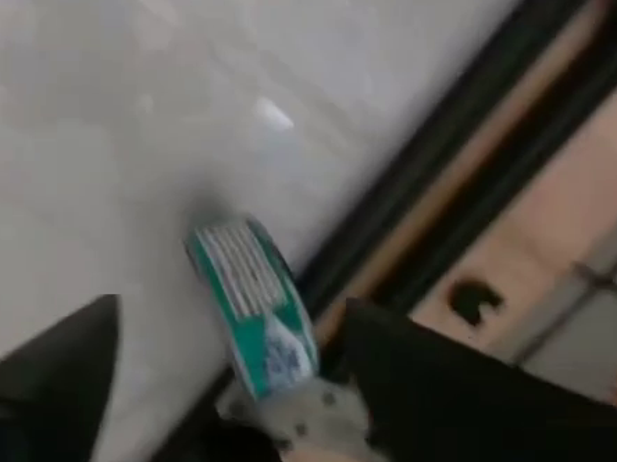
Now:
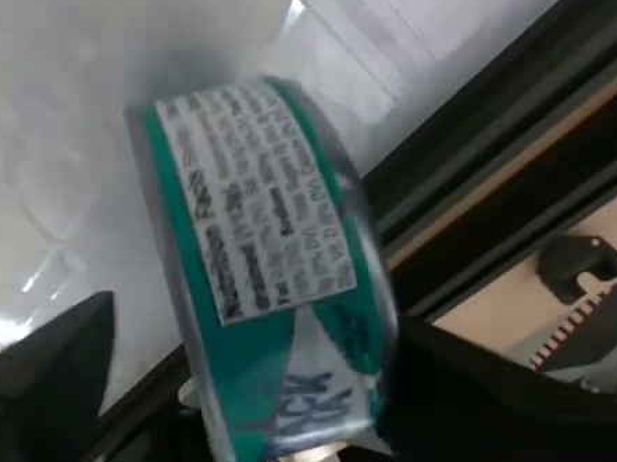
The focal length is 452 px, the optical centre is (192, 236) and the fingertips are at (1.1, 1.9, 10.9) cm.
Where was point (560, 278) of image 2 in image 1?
[466, 308]
